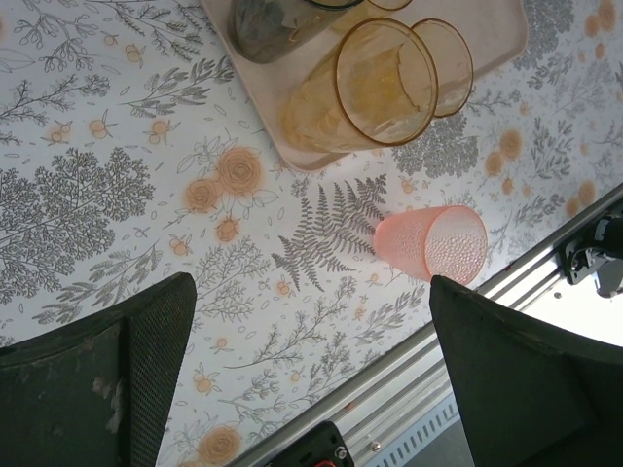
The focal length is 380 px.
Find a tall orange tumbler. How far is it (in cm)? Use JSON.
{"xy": [429, 242], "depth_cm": 33.2}
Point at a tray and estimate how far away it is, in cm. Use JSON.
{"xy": [492, 26], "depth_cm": 46.8}
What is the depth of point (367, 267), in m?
0.42
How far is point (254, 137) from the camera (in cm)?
36.2
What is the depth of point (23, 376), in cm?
6.2
